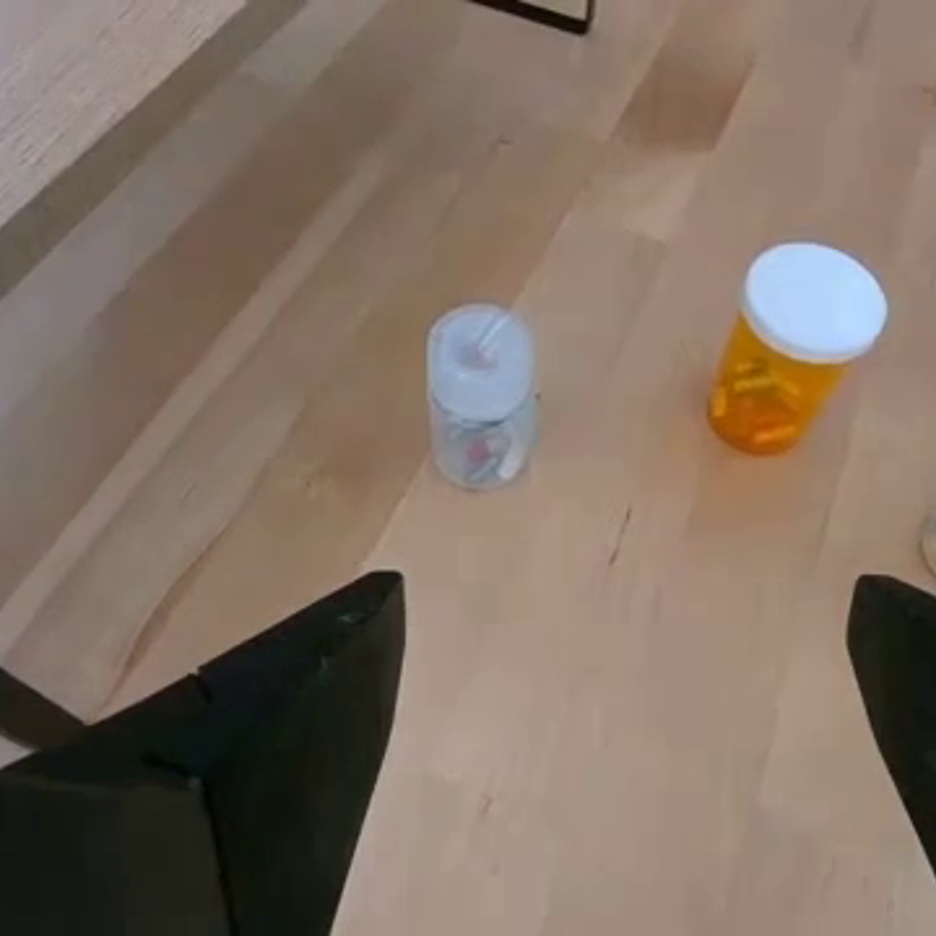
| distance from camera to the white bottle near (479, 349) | 25.4cm. |
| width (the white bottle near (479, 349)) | 3.1cm. |
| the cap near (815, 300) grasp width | 4.5cm. |
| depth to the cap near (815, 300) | 26.8cm. |
